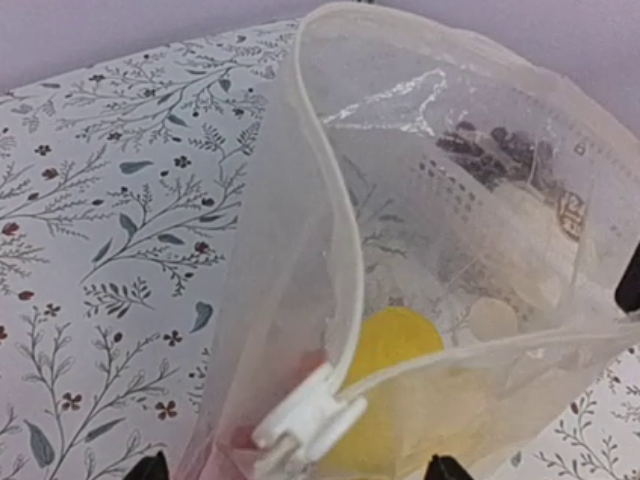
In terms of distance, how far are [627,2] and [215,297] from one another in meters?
0.640

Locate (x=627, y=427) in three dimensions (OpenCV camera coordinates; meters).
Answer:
(0.249, 0.153, 0.350)

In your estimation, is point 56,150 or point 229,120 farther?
point 229,120

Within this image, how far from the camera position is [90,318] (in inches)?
13.33

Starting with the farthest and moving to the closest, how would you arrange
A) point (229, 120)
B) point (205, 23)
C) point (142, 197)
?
point (205, 23) → point (229, 120) → point (142, 197)

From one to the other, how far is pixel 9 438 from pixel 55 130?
0.324 m

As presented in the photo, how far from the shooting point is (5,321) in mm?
319

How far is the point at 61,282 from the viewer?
0.353 m

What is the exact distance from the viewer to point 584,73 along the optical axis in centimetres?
65.4

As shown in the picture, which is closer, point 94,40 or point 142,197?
point 142,197

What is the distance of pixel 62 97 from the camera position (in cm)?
51.4

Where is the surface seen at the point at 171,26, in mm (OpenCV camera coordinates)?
(-200, -290, 641)

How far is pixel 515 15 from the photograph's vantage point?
0.700m

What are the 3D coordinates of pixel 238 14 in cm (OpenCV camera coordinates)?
(-11.9, -33.4, 70.8)

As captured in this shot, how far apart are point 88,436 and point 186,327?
0.104 meters

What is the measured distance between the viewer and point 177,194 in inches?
17.30

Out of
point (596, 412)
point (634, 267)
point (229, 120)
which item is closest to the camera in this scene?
point (634, 267)

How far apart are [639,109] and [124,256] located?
67.0 centimetres

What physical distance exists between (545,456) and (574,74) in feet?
1.849

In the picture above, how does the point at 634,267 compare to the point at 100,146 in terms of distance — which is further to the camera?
the point at 100,146

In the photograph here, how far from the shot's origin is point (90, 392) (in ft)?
0.986

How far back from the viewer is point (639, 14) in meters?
0.558

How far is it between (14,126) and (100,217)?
0.589 feet
